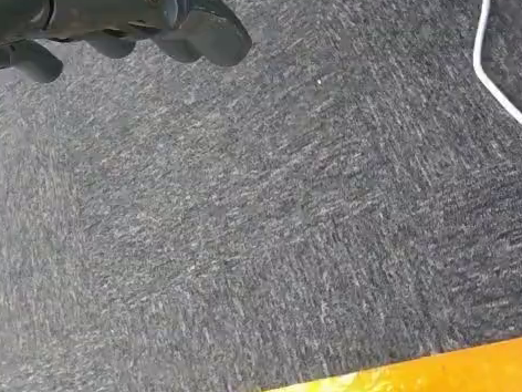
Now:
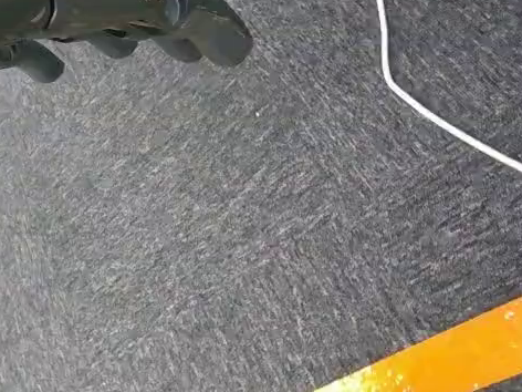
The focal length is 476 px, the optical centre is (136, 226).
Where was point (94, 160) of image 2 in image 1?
[134, 102]
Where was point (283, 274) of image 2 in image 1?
[316, 256]
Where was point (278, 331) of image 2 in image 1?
[299, 313]
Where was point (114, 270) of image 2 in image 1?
[138, 221]
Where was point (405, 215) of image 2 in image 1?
[462, 218]
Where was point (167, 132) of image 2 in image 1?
[217, 85]
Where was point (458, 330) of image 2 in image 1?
[494, 348]
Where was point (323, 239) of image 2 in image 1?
[365, 228]
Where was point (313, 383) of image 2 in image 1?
[326, 371]
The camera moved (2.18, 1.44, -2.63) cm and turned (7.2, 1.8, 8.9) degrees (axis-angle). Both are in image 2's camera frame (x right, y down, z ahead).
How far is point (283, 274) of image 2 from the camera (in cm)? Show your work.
Same point in image 1: (316, 256)
Lens distortion: small
Without the rotation = (316, 256) rotated by (-7.2, -1.8, -8.9) degrees = (308, 289)
Shift in x = 308 - 283 = 25 px
Pixels from centre = 308 - 136 = 172 px
Depth = (focal length * move right - pixels from centre * move ahead) / shift = (476 * 2.18 - 172 * (-2.63)) / 25 = (1037.68 - (-452.36)) / 25 = 1490.04 / 25 = 59.6 cm
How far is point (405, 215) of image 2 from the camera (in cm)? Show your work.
Same point in image 1: (462, 218)
Lens distortion: small
Without the rotation = (462, 218) rotated by (-7.2, -1.8, -8.9) degrees = (440, 229)
Shift in x = 440 - 405 = 35 px
Pixels from centre = 440 - 136 = 304 px
Depth = (focal length * move right - pixels from centre * move ahead) / shift = (476 * 2.18 - 304 * (-2.63)) / 35 = (1037.68 - (-799.52)) / 35 = 1837.2 / 35 = 52.5 cm
